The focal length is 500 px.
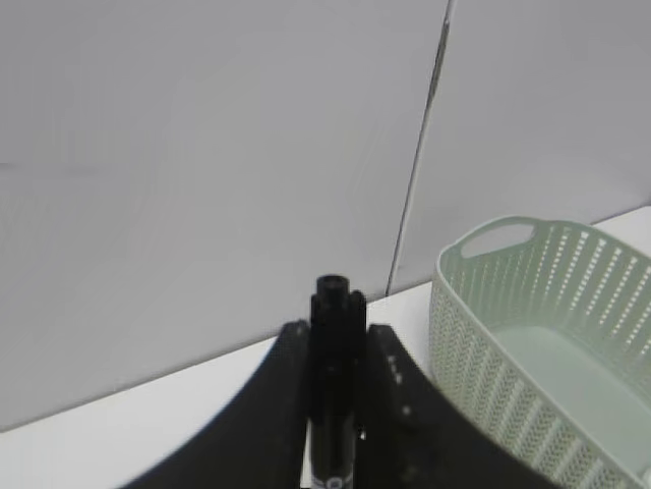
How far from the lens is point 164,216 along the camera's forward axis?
260 mm

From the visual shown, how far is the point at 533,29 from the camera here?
0.321 m

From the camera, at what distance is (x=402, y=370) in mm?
93

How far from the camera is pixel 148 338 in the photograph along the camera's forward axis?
300 millimetres

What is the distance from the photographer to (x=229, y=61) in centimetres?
23.2

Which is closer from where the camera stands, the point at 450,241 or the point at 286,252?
the point at 286,252

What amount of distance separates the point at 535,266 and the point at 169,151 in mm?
262

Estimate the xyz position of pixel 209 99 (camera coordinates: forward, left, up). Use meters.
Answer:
(0.237, 0.055, 0.060)

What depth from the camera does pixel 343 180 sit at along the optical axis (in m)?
0.311

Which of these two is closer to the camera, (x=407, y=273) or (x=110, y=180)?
(x=110, y=180)

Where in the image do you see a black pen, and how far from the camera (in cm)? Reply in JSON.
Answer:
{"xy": [335, 406], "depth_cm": 10.8}

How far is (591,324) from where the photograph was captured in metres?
0.359

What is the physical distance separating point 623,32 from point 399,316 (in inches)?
10.53

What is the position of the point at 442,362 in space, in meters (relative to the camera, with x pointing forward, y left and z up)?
(0.306, -0.072, -0.082)

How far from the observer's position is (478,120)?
34.3cm

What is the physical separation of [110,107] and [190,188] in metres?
0.057

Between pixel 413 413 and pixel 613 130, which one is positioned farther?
pixel 613 130

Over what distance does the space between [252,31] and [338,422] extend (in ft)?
0.600
